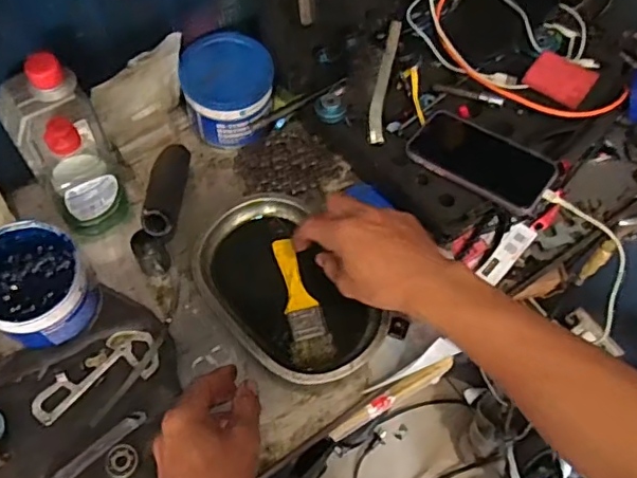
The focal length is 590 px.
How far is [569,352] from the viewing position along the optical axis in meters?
0.413

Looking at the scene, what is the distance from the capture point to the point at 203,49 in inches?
26.01

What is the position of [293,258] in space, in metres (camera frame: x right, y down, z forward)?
(-0.027, 0.021, 0.634)

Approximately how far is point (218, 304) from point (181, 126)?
0.237 metres

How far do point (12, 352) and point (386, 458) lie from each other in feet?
3.134

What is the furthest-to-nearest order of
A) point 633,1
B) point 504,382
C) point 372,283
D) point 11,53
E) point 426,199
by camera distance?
point 633,1
point 426,199
point 11,53
point 372,283
point 504,382

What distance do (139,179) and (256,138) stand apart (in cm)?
14.5

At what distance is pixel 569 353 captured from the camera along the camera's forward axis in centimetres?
41.3

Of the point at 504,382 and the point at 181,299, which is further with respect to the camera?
the point at 181,299

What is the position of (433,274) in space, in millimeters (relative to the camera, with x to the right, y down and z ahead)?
(91, 28, 472)

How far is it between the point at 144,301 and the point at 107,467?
16.6 cm

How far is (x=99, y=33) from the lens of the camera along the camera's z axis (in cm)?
58.8

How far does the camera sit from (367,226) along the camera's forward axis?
1.655ft

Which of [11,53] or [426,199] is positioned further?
[426,199]

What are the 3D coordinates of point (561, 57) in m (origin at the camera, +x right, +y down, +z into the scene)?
(0.290, -0.217, 0.712)

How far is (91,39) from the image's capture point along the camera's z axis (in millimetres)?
590

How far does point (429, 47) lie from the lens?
73.0cm

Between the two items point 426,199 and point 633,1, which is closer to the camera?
point 426,199

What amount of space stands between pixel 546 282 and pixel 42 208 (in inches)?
31.73

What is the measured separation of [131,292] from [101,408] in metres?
0.121

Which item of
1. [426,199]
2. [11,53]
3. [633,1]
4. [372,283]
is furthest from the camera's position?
[633,1]

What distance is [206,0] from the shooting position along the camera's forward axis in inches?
25.48

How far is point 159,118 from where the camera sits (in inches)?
27.72
